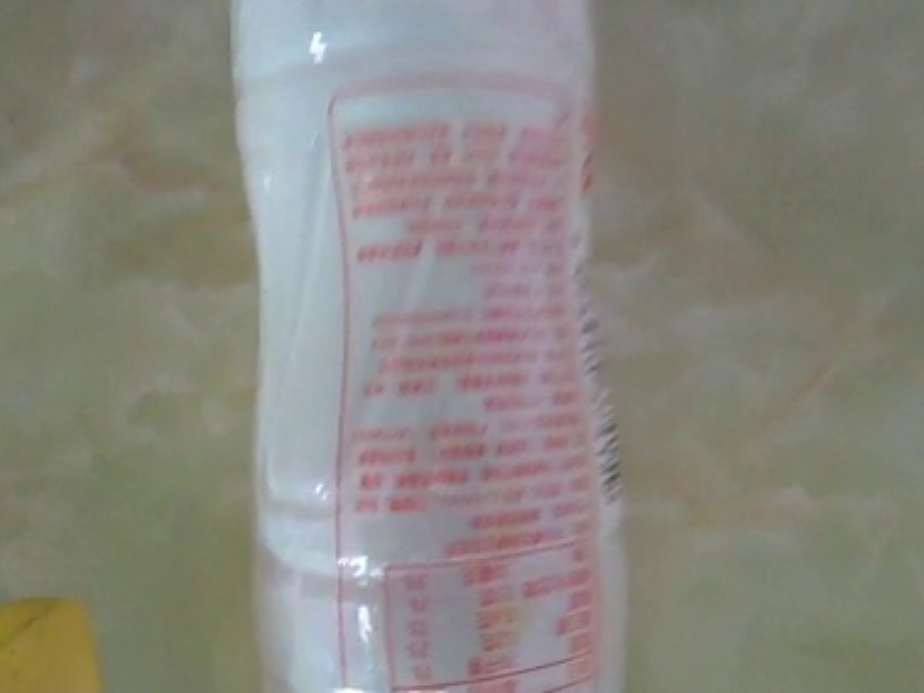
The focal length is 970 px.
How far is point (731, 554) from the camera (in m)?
0.18
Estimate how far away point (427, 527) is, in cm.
12.1
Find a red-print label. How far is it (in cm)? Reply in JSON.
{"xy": [474, 464], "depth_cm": 12.2}
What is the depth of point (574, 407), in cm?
13.0
